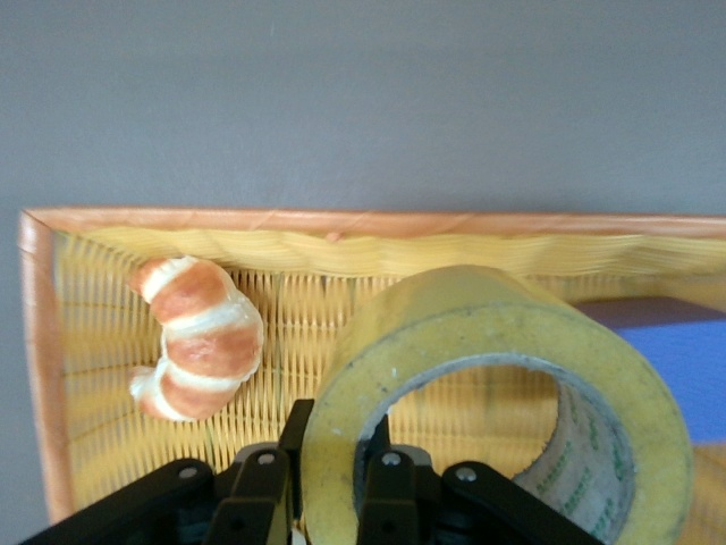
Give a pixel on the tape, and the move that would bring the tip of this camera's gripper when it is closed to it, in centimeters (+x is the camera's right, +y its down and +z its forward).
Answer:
[477, 329], offset (3.9, -4.8, -4.9)

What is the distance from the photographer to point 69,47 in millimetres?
271

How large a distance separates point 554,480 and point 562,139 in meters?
0.192

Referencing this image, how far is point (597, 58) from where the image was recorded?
254mm

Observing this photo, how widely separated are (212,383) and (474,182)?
0.191m

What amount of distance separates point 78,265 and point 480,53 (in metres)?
0.258

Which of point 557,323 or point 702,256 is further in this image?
point 702,256

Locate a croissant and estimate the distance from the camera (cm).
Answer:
(199,335), 23.3 cm

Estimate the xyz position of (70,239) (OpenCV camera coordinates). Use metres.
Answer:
(-0.158, -0.021, 0.233)

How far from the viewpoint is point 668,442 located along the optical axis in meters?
0.118

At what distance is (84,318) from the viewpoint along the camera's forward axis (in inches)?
9.71

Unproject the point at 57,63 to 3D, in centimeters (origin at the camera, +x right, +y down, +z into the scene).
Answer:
(-19.4, -13.4, 27.3)

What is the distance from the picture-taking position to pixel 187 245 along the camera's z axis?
24.3 centimetres

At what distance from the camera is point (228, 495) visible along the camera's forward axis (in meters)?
0.111

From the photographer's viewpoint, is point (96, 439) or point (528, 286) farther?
point (96, 439)

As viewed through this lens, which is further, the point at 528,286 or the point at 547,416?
the point at 547,416

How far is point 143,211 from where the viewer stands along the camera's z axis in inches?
8.58

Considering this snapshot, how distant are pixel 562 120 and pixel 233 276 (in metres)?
0.222

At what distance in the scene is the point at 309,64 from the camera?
0.264 meters
